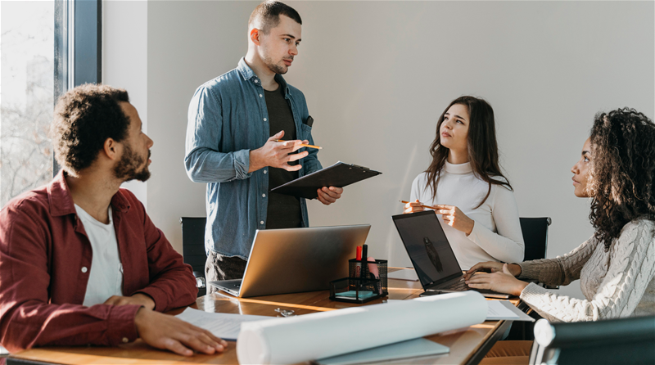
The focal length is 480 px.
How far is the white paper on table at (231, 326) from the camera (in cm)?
108.1
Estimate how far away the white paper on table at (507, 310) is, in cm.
121.0
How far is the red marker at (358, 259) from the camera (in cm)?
144.0
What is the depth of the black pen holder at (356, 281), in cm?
140.7
